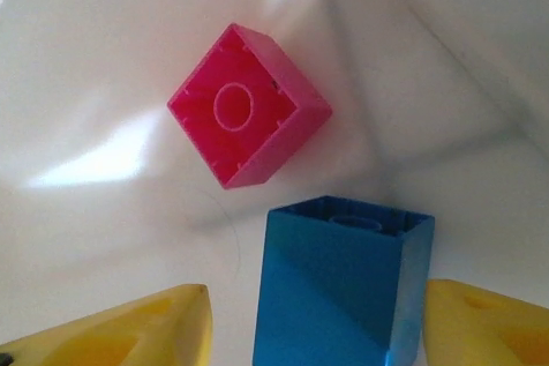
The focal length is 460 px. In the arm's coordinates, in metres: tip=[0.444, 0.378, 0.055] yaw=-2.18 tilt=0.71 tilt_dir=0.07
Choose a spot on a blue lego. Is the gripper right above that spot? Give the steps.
Blue lego: pixel (345, 261)
Where the gripper would land: (323, 302)
Error right in the picture ≈ 0.006 m
Error up in the picture ≈ 0.009 m
Picture right, in the arm's axes = (cos(yaw), sin(yaw)) = (cos(-2.18), sin(-2.18)) = (-0.572, -0.820)
Picture up, in the arm's axes = (-sin(yaw), cos(yaw)) = (0.820, -0.572)
Move = error right × picture right + error up × picture up = 0.006 × (-0.572, -0.820) + 0.009 × (0.820, -0.572) = (0.004, -0.010) m
Goal = tip + move = (0.444, 0.378) + (0.004, -0.010) = (0.448, 0.368) m
Length of the move = √(0.004² + (-0.010)²) = 0.011 m
Lined up (within 0.02 m)? 0.011 < 0.02, so yes
